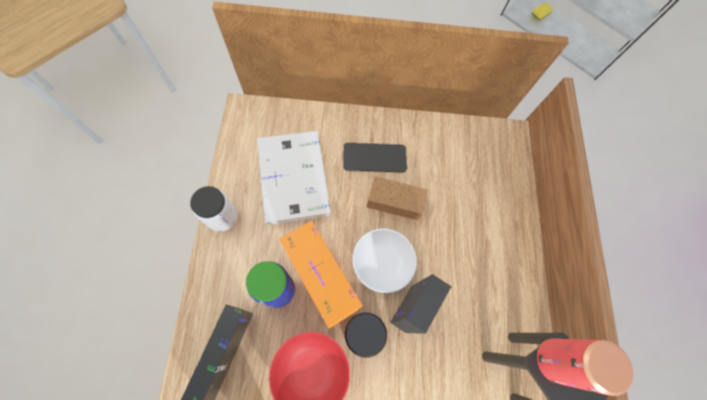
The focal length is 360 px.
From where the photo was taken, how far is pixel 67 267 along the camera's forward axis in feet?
4.495

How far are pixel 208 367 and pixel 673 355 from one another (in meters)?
1.690

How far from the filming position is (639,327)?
1415mm

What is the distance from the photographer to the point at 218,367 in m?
0.629

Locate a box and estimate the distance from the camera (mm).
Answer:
[397,198], 799 mm

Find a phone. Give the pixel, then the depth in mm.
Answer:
(374,157), 876 mm

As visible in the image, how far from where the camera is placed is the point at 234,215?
0.788 metres

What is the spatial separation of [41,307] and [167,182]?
617 mm

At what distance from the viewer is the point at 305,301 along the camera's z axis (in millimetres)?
761

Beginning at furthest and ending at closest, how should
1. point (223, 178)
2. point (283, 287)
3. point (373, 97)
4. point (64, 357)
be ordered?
point (64, 357) → point (373, 97) → point (223, 178) → point (283, 287)

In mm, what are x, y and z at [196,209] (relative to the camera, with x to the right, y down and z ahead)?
(-307, 19, 705)

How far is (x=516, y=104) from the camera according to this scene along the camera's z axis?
1.055m

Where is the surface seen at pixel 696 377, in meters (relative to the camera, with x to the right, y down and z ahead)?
(1.295, 0.672, 1.362)

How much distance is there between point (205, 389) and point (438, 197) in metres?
0.611

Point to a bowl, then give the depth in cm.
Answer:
(309, 369), 71.3 cm

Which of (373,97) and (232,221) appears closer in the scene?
(232,221)

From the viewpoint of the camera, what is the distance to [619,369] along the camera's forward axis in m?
0.467

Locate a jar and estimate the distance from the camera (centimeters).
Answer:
(213,208), 70.7 centimeters

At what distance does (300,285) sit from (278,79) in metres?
0.590

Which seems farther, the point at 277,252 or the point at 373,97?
the point at 373,97

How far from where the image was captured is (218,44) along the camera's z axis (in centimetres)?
176.6
